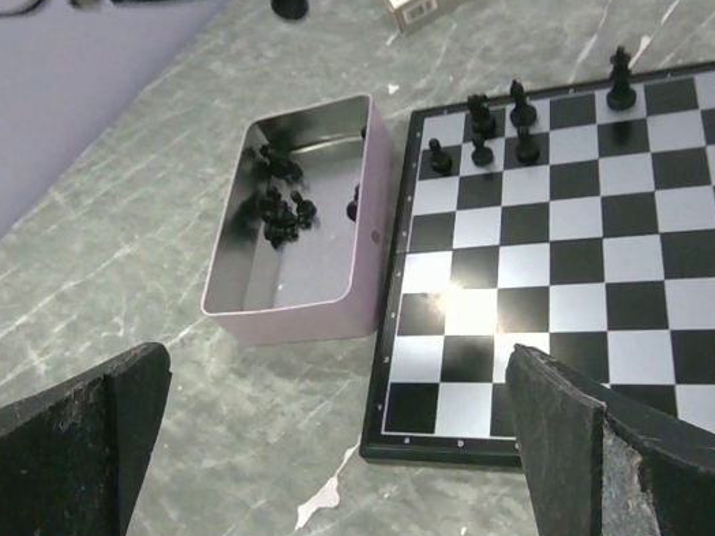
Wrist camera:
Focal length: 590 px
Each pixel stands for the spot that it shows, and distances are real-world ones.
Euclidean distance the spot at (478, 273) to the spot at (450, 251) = 2.7 cm
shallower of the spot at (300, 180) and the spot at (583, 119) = the spot at (583, 119)
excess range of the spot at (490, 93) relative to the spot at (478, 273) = 10.6 cm
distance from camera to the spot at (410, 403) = 35.3 cm
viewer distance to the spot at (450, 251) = 40.1 cm
